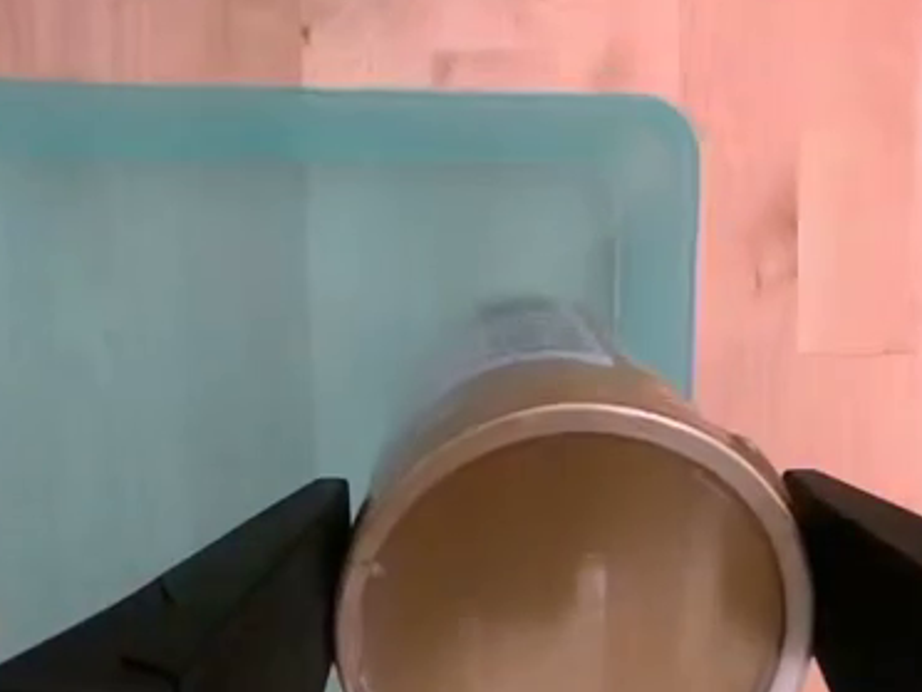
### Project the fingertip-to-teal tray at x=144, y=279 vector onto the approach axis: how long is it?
18.4cm

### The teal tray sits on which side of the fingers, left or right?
Left

